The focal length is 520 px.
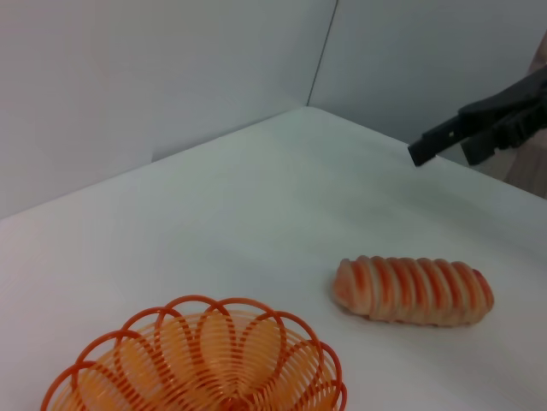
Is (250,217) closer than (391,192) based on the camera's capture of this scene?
Yes

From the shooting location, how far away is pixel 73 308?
1.195 feet

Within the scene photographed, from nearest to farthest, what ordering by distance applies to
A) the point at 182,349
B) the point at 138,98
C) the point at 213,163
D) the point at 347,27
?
the point at 182,349
the point at 138,98
the point at 213,163
the point at 347,27

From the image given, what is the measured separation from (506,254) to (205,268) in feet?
1.098

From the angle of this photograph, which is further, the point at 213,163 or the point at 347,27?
the point at 347,27

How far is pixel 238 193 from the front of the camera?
0.556 meters

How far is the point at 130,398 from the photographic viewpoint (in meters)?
0.285

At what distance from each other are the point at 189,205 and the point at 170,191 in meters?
0.030

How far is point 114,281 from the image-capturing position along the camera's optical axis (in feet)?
1.304

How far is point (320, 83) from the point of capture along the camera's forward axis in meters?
0.852

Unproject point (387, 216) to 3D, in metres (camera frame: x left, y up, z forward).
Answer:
(-0.134, -0.009, 0.582)

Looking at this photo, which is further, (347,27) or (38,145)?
(347,27)

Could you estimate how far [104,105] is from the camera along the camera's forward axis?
0.463 m

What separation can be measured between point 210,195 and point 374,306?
218mm

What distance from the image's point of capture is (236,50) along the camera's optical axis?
0.599 m

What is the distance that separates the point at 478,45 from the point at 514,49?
0.153 feet

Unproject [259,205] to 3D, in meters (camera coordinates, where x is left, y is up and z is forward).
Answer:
(0.009, 0.003, 0.544)

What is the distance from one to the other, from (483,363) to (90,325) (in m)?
0.293

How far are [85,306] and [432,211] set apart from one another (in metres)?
0.412

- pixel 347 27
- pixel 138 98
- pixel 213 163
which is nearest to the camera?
pixel 138 98

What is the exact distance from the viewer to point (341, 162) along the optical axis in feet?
2.257

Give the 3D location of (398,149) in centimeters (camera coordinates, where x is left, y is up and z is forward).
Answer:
(-19.4, 8.7, 77.6)

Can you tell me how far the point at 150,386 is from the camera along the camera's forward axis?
0.977 feet
